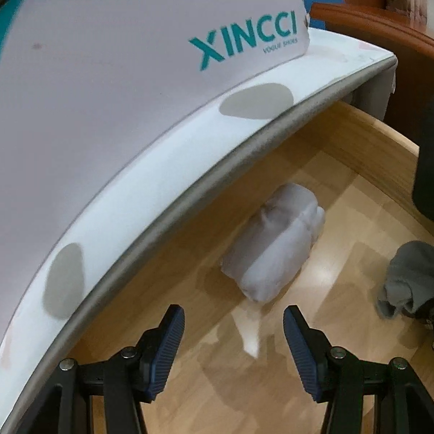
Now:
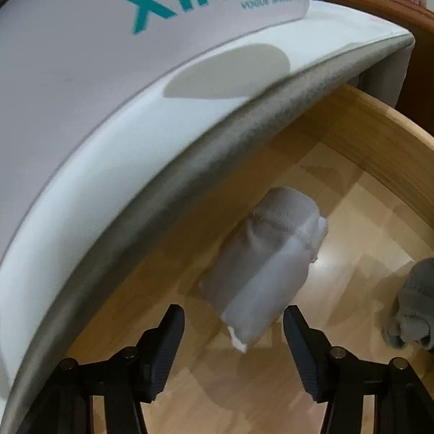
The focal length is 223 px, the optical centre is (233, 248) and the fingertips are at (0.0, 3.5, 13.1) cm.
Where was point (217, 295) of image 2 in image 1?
[237, 266]
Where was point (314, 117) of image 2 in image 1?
[316, 130]
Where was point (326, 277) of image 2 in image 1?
[325, 260]
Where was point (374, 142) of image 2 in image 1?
[364, 149]
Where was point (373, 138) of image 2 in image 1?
[364, 146]
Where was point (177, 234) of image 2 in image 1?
[201, 223]
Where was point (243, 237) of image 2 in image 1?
[258, 221]
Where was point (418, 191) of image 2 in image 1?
[404, 189]
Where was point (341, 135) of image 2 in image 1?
[338, 144]
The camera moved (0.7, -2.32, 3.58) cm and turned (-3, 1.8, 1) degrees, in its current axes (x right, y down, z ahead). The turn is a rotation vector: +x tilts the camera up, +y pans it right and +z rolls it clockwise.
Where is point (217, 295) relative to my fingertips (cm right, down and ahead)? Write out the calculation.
Same point in image 1: (237, 266)
Lens distortion: small
Corrected for the turn = (237, 266) rotated by (3, -1.8, -1) degrees = (230, 254)
Disparity in y = 254 - 295 = -41 px
Pixels from centre = 254 - 248 = 6 px
Depth = (focal length × move down - pixels from centre × move ahead) / disparity = (223 × (-2.32) - 6 × 3.58) / (-41) = (-517.36 - 21.48) / (-41) = -538.84 / (-41) = 13.1 cm
Right of the camera = (x - centre x) × depth / focal length = (217 - 233) × 13.1 / 223 = -0.9 cm
Down from the camera = (y - centre y) × depth / focal length = (295 - 248) × 13.1 / 223 = 2.8 cm
From the fingertips = (right, down, depth) - fingertips = (-0.9, 2.8, 13.1) - (0.0, 3.5, 13.1) = (-0.9, -0.7, 0.0) cm
Between the fingers? yes
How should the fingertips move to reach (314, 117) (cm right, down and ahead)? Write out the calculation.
Same point in image 1: (316, 130)
Lens distortion: too large to triangulate
Depth ≈ 18.5 cm
Right of the camera ≈ 8.0 cm
Down from the camera ≈ -13.1 cm
From the fingertips = (right, down, depth) - fingertips = (8.0, -13.1, 18.5) - (0.0, 3.5, 13.1) = (8.0, -16.6, 5.4) cm
Between the fingers? no
